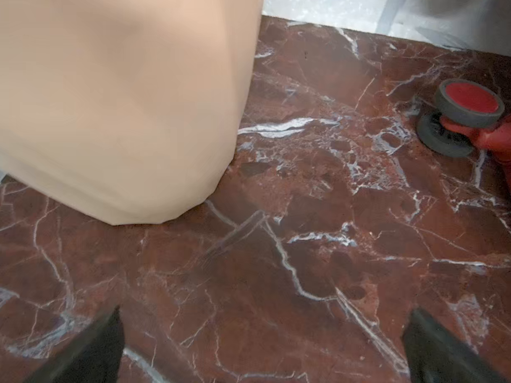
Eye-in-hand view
### The pot at (80, 88), left or right of the fingertips, and how much? A rough figure will do.
6cm left, approximately.

### Along the line the hand is pointing, how far ahead of the fingertips does the pot at (80, 88) lie? A rough figure will do.
3cm forward.

